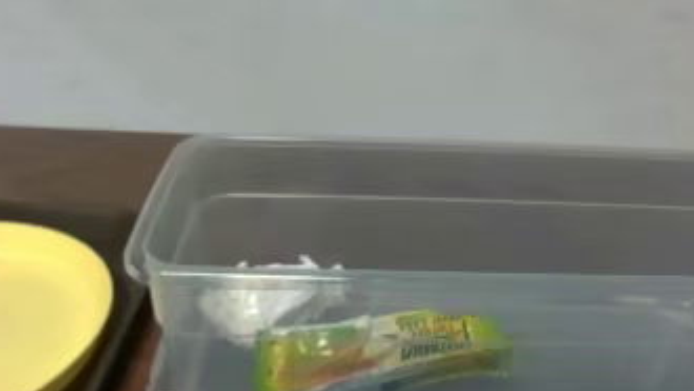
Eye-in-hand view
What's the distance to the spot at pixel (253, 13) from the camera position, in m? Close to 0.569 m.
Estimate the true distance between the spot at pixel (110, 362) and the spot at pixel (257, 358). I need it in m. Approximately 0.082 m.
distance camera the spot at pixel (392, 152)
I need it in m. 0.364 m from the camera.
Please report the distance between the lens and the spot at pixel (305, 181). I need it in m. Around 0.366 m.
What's the depth to the spot at pixel (257, 358), in m? The depth is 0.311 m.
Depth estimate for the spot at pixel (110, 362), please. I need it in m. Roughly 0.339 m.
Please report the distance between the lens and the spot at pixel (343, 66). I need it in m. Roughly 0.587 m from the viewpoint.
